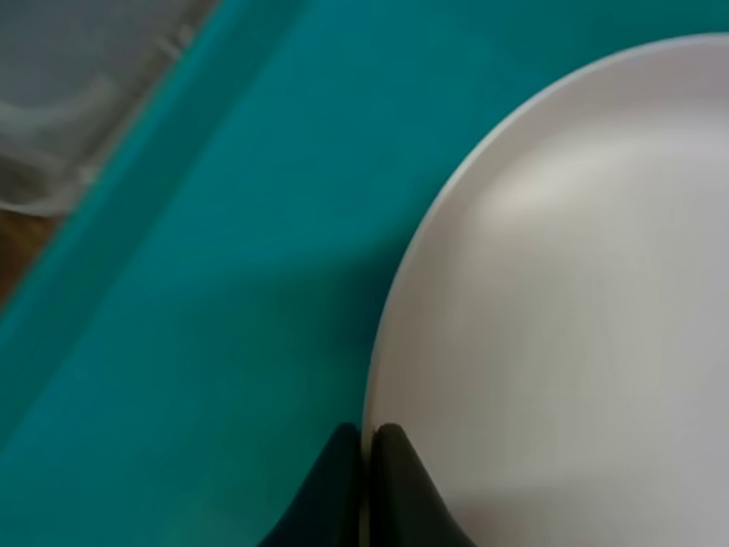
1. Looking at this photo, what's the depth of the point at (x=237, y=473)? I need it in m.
Around 0.140 metres.
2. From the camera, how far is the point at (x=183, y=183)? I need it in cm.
Around 15.3 centimetres.
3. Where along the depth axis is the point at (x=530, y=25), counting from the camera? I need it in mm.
Around 152 millimetres.
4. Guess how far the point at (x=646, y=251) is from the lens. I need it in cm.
Around 13.2 centimetres.
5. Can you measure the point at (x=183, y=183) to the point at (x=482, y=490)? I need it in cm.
Around 12.3 centimetres.
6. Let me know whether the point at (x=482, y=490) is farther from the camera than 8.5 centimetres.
Yes.
